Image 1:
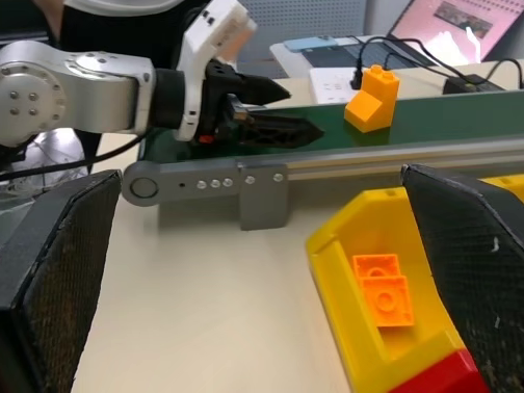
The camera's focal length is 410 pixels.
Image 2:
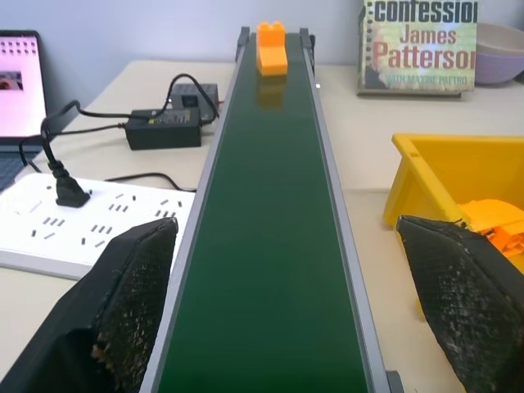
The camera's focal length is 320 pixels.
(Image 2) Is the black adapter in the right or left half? left
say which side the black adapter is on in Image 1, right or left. right
